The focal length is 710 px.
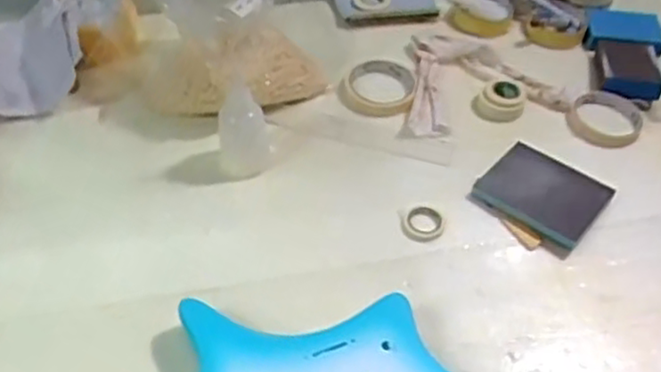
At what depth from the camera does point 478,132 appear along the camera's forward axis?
2.648 ft

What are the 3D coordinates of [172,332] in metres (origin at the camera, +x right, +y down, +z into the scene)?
(-0.140, 0.129, 0.628)

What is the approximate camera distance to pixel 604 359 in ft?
2.07

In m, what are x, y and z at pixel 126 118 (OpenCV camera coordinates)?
(-0.238, -0.079, 0.828)

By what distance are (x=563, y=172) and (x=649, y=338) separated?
18.5cm

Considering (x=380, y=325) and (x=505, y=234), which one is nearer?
(x=380, y=325)

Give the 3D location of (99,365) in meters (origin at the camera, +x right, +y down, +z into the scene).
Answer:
(-0.206, 0.160, 0.635)

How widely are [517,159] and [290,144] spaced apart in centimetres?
24.9

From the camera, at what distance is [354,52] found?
2.990 feet

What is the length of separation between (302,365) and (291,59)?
0.38 m

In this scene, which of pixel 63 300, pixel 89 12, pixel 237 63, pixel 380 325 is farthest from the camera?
pixel 89 12

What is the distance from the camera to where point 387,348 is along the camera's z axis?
0.58m

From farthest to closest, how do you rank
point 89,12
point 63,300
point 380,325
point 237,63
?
point 89,12 > point 237,63 > point 63,300 > point 380,325

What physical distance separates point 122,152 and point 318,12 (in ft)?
0.99

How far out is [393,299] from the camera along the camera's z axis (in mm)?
613

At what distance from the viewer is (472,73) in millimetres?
851

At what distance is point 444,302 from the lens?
26.42 inches

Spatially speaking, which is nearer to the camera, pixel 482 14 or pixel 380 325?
pixel 380 325

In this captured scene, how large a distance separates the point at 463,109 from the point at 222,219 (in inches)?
12.32

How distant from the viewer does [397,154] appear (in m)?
0.79

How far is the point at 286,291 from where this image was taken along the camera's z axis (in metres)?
0.68

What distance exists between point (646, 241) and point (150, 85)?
0.59 m

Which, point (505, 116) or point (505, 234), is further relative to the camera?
point (505, 116)
